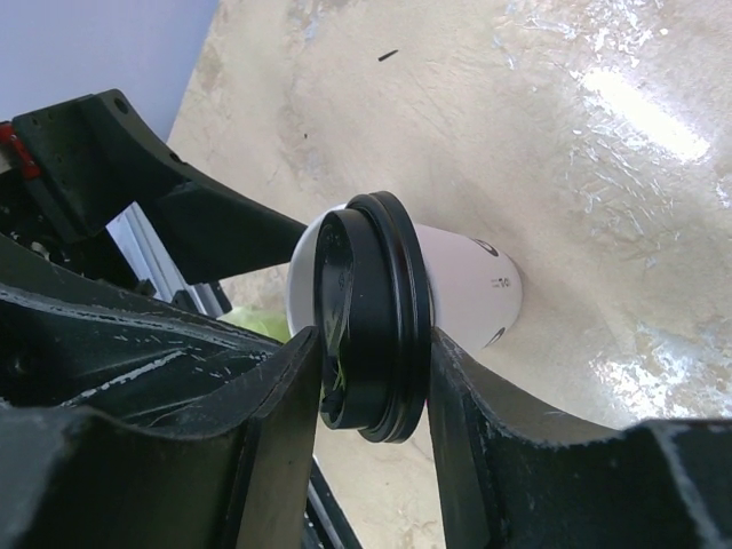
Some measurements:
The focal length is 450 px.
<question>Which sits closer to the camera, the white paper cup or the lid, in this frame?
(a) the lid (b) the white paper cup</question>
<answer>a</answer>
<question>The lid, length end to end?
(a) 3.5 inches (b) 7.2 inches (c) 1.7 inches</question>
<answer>a</answer>
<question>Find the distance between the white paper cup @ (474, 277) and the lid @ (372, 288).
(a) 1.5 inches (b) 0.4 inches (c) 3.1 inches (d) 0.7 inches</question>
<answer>c</answer>
